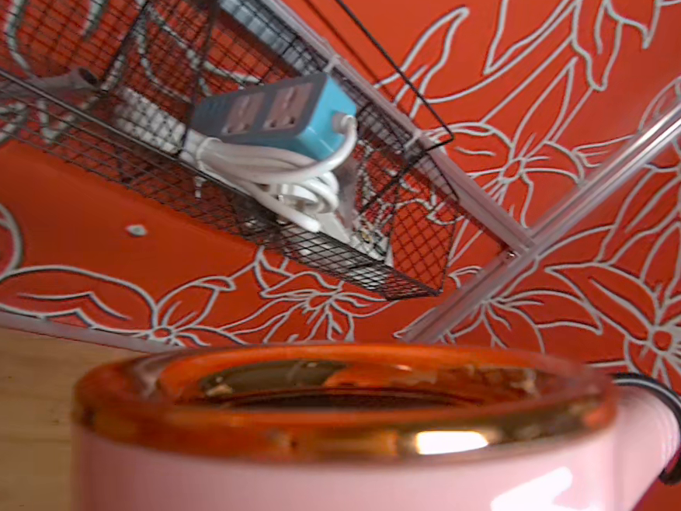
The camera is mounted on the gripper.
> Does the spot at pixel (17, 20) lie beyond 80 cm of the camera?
No
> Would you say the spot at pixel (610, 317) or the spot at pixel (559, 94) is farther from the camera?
The spot at pixel (610, 317)
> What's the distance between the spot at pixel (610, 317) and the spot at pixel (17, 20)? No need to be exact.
81 cm
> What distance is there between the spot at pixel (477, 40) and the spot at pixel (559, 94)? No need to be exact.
18 cm
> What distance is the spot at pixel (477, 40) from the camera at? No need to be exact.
57 cm
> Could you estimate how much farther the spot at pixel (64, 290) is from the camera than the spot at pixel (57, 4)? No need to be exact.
18 cm
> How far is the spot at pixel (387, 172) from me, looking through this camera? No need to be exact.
62 cm
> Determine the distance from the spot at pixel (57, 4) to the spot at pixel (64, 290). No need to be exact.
29 cm
